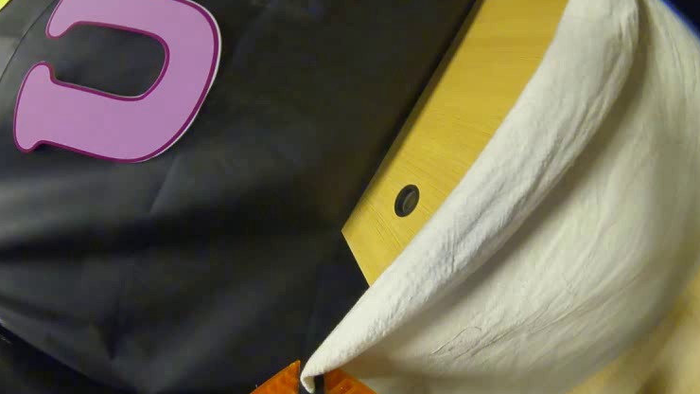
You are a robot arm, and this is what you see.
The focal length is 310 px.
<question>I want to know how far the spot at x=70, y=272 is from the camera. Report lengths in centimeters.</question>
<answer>34.0 cm</answer>
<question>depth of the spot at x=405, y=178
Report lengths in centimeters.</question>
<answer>50.9 cm</answer>
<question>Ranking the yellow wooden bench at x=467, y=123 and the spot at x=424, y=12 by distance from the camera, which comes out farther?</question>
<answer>The spot at x=424, y=12</answer>
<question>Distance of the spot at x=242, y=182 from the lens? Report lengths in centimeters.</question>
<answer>47.1 cm</answer>
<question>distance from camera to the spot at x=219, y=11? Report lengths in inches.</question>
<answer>12.1 in</answer>
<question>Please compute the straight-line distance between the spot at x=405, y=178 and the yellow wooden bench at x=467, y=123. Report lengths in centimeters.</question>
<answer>15.2 cm</answer>
